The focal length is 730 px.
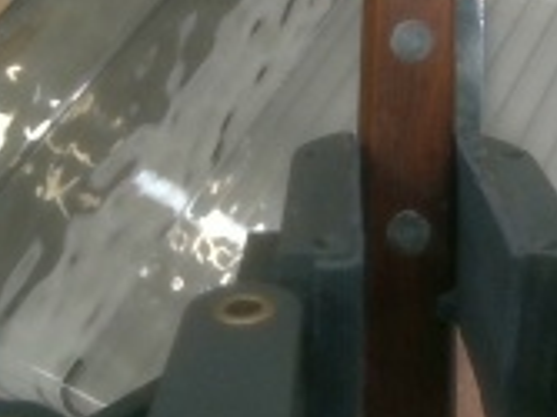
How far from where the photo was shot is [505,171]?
0.268 ft

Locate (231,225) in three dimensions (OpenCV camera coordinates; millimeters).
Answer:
(-14, 5, 225)

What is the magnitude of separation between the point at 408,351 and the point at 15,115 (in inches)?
5.32

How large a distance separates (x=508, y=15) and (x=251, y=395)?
219 mm

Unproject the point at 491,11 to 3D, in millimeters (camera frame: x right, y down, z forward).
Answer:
(75, -69, 244)

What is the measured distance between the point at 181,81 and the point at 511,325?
13.7 cm

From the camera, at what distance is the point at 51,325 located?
0.19 m

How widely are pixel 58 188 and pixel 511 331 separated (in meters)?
0.12

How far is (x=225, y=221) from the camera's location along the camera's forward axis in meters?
0.23

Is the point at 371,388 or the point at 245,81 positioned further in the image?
the point at 245,81

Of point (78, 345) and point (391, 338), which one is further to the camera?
point (78, 345)

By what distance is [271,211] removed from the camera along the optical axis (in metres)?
0.23

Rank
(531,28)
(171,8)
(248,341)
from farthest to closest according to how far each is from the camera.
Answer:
(531,28)
(171,8)
(248,341)

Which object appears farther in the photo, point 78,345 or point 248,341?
point 78,345

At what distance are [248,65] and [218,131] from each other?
0.87 inches

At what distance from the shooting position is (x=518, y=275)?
0.07m

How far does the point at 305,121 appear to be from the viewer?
237 mm

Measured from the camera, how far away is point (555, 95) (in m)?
0.23

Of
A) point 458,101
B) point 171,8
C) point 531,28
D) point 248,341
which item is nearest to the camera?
point 248,341

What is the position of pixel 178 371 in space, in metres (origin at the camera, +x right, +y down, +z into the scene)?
(-0.008, 0.013, 0.061)

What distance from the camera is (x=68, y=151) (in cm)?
16.5

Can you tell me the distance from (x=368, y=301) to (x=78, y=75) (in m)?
0.14

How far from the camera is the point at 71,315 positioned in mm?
198
